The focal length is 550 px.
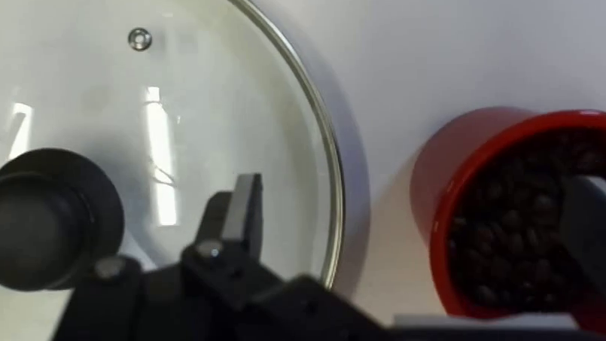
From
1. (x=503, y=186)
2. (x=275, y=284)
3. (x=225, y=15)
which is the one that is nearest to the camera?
(x=275, y=284)

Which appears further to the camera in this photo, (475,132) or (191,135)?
(191,135)

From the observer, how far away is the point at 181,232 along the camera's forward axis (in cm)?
27.4

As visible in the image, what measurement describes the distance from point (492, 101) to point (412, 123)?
0.038 metres

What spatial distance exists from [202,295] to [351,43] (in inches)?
6.69

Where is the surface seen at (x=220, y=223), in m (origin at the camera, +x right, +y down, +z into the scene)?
(-0.020, 0.013, 0.134)

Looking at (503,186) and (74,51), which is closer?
(503,186)

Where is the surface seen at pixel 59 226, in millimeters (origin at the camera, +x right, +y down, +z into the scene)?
(-97, 22, 223)

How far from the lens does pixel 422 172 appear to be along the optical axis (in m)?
0.248

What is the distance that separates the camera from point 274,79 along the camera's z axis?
0.256 metres

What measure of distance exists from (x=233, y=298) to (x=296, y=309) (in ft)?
0.050

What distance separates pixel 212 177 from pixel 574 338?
19.5cm

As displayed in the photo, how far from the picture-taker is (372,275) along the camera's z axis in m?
0.276

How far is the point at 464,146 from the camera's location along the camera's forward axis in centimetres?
20.7

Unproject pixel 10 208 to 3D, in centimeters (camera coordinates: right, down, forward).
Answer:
(-11.5, 1.5, 21.9)

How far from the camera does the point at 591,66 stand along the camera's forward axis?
25.0 centimetres

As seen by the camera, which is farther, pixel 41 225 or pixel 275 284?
pixel 41 225

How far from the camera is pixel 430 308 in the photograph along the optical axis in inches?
10.96

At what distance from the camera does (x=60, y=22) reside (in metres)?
0.258

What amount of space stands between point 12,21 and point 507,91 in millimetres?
236

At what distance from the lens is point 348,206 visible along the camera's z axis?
0.882 ft

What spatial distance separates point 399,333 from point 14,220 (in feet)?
0.600

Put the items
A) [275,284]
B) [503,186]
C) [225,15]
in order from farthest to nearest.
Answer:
[225,15]
[503,186]
[275,284]
